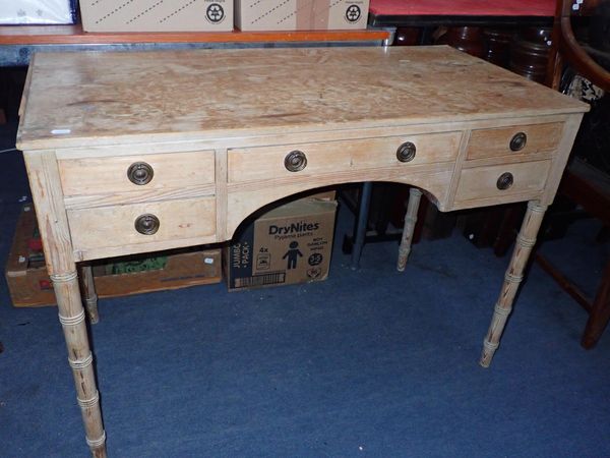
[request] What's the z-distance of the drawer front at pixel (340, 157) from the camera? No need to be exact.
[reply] 1.6 metres
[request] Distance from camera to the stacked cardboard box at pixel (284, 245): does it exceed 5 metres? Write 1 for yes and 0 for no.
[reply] 0
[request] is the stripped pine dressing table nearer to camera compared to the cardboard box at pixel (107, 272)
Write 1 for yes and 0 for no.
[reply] 1
